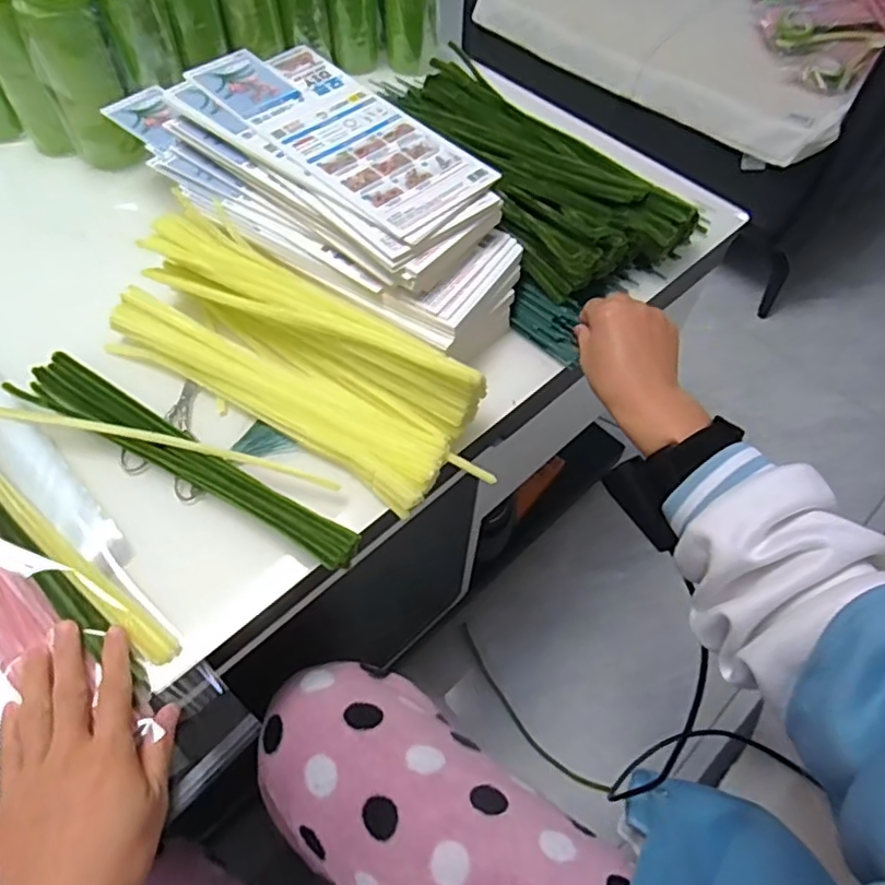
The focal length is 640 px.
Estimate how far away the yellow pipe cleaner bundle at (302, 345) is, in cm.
49.1
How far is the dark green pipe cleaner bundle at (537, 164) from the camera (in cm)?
61.2
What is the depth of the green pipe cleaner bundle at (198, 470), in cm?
46.3
